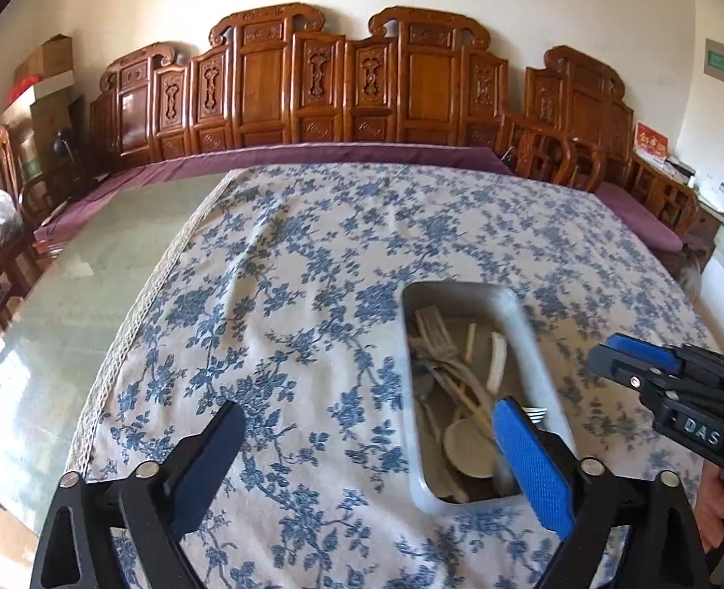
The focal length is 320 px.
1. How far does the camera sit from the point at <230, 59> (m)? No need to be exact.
The camera is 1.03 meters from the point at <230, 59>.
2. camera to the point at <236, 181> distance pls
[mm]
Close to 629 millimeters.
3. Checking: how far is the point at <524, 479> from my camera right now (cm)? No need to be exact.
That's 8 centimeters.
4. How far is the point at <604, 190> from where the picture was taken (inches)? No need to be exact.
About 41 inches.
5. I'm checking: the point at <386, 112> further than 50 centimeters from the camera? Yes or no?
yes
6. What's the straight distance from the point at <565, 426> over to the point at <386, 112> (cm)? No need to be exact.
That's roughly 131 centimeters.
